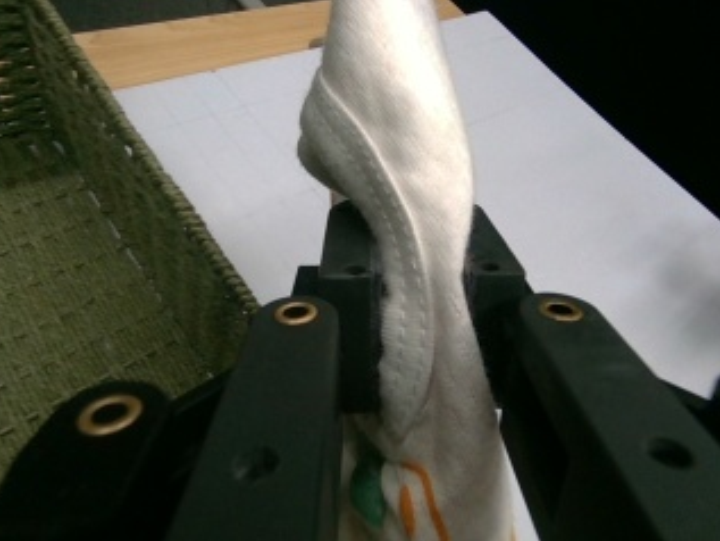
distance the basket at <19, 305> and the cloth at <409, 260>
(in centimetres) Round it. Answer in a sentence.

I'd say 28 cm.

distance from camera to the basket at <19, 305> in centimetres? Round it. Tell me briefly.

28 cm, roughly.

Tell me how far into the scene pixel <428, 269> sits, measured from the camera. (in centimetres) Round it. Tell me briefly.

Maybe 9 cm.

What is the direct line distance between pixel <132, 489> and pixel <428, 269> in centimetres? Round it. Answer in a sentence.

I'd say 6 cm.

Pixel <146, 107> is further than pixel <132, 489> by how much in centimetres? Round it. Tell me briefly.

Just about 34 cm.

